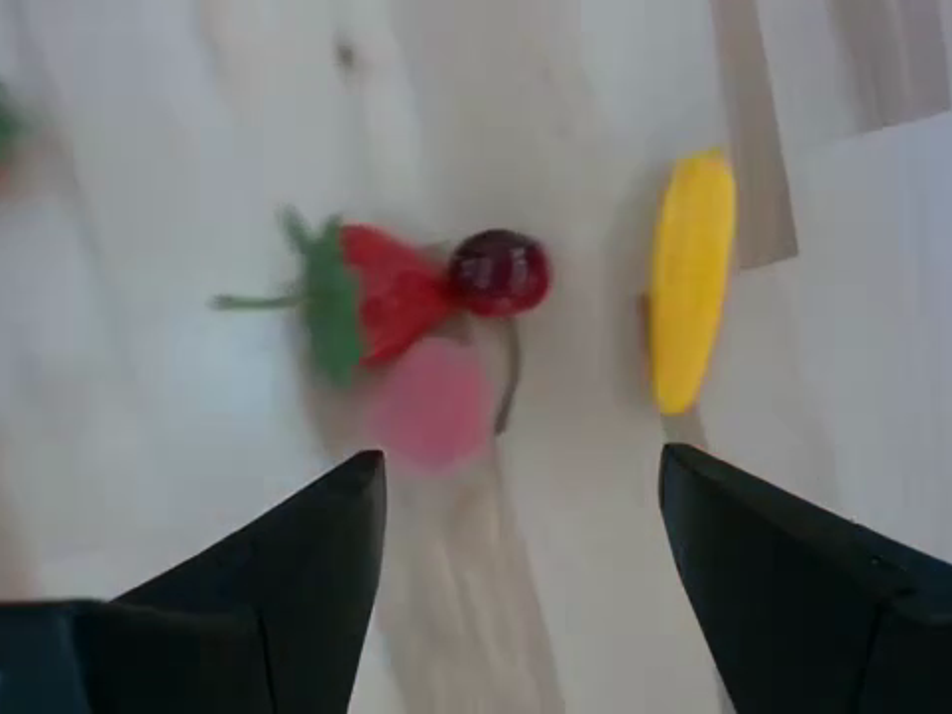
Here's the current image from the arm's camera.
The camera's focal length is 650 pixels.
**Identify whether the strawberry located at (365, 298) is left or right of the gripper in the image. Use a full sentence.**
With respect to the fingers, the strawberry located at (365, 298) is located on the left.

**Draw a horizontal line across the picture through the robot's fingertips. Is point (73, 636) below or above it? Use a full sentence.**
In the picture, point (73, 636) is below the robot's fingertips.

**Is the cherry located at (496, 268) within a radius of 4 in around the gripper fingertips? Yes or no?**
Yes

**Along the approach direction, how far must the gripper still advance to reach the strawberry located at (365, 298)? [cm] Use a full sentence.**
To be level with the strawberry located at (365, 298), the gripper must still advance 3.6 cm.

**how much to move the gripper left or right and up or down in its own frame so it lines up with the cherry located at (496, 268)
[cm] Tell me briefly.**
It's 0.2 cm left and 2.6 cm up.

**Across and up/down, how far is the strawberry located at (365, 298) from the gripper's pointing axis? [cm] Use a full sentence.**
It's 3.0 cm left and 2.2 cm up in the gripper's frame.

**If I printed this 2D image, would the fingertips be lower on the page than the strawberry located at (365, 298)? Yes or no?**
Yes.

